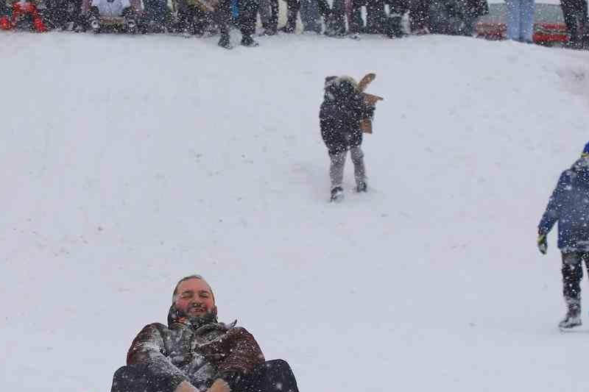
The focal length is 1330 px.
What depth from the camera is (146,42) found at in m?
18.4

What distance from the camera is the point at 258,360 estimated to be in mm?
6435

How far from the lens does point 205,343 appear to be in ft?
22.0

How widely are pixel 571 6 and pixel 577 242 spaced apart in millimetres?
9303

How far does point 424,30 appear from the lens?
20.0m

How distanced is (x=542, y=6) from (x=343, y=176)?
37.9ft

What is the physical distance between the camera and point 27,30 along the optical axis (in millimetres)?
18639

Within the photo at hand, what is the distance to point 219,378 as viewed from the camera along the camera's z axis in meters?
6.26

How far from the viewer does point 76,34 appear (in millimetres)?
18519

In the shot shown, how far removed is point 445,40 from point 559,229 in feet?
26.6

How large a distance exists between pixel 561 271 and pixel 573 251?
1516 mm

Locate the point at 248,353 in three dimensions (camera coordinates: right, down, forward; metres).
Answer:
(-0.22, 0.76, 6.41)

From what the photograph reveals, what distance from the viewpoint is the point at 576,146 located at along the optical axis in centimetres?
1720

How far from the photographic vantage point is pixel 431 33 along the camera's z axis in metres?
20.1

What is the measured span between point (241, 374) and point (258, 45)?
12771mm

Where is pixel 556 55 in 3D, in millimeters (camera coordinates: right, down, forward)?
(3801, -2041, 19512)

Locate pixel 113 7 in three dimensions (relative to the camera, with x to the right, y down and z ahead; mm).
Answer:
(-2547, -2646, 18585)
